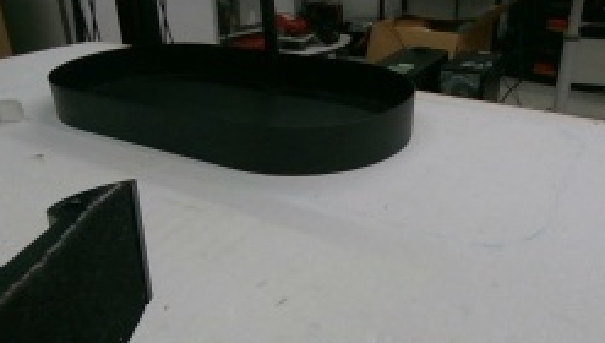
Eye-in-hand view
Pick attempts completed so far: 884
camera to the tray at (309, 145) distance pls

Roughly 11.9 inches

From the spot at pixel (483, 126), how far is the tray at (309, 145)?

Roughly 5.7 inches

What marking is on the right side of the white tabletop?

A faint blue curved line

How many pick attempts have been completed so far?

884 pick attempts

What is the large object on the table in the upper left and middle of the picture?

It is a black, shallow tray with rounded ends.

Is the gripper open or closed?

It isn't possible to tell, because only part of the gripper is in view at the lower left.

